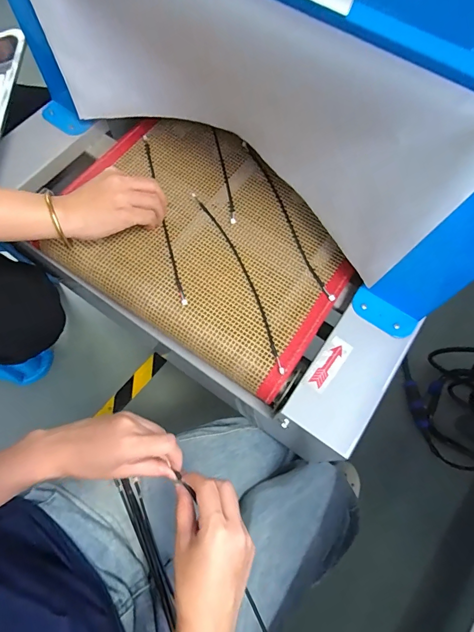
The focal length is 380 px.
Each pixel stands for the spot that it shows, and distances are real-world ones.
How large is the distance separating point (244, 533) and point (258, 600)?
0.599ft

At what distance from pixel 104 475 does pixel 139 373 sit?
0.679 metres

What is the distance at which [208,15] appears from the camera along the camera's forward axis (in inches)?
13.59

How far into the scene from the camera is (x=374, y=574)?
957 mm

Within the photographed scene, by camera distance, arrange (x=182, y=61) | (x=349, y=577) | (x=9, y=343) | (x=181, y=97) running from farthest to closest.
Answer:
(x=349, y=577) → (x=9, y=343) → (x=181, y=97) → (x=182, y=61)

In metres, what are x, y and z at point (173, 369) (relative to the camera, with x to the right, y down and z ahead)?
(-0.170, 0.144, 1.011)

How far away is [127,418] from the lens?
0.345 meters

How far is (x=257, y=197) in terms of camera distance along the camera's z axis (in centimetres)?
53.8

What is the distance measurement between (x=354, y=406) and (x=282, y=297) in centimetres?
15.4

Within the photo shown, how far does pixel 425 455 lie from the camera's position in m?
0.989

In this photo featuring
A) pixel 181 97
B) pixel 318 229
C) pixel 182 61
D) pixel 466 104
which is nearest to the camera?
pixel 466 104

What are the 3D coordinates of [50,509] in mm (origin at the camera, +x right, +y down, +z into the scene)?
(-210, 218, 426)

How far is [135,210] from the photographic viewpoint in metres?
0.454

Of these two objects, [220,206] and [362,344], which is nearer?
[362,344]

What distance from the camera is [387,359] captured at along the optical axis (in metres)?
0.445

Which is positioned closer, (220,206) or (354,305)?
(354,305)

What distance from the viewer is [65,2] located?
0.402m

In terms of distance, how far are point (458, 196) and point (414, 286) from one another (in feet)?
0.432

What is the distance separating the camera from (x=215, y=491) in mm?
324

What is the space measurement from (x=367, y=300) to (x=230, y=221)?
0.209 m

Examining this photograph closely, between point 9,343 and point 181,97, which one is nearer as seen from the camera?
point 181,97

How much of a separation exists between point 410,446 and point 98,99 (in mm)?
1041

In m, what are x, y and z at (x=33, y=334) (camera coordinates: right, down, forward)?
(-0.333, 0.030, 0.620)
